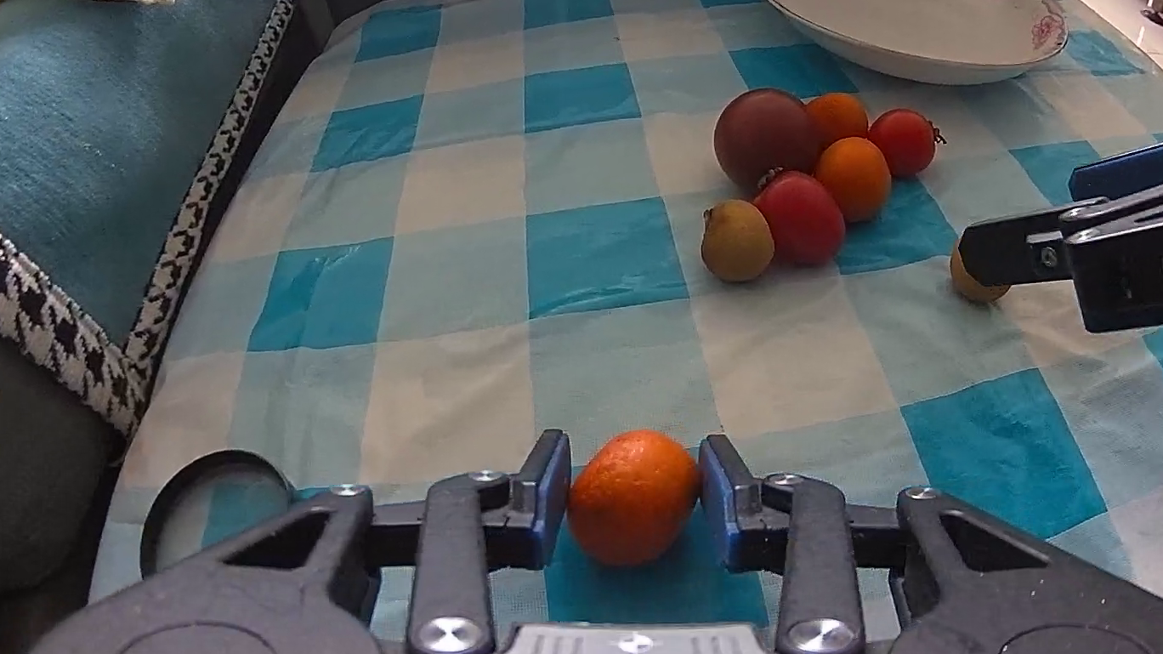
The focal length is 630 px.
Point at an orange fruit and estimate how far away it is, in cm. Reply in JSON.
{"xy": [630, 502], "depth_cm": 14.1}
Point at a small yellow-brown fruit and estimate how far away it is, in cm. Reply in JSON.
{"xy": [739, 244], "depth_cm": 21.0}
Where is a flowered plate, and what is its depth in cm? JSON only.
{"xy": [904, 6], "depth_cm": 33.5}
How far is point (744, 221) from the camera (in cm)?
21.0
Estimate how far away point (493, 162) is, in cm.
27.6
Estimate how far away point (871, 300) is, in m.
0.21
